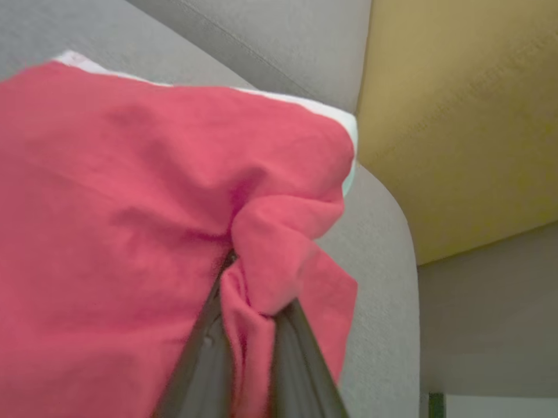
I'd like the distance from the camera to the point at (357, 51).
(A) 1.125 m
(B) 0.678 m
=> (B)
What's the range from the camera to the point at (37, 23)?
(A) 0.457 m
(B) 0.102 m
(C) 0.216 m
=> (C)
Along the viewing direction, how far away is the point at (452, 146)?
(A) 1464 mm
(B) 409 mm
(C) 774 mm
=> (B)
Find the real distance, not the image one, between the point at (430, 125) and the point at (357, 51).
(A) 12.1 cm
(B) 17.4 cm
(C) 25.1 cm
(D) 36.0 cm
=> (D)
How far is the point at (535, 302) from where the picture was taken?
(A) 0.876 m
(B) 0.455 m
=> (B)
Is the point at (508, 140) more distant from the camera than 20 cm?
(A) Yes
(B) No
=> (A)
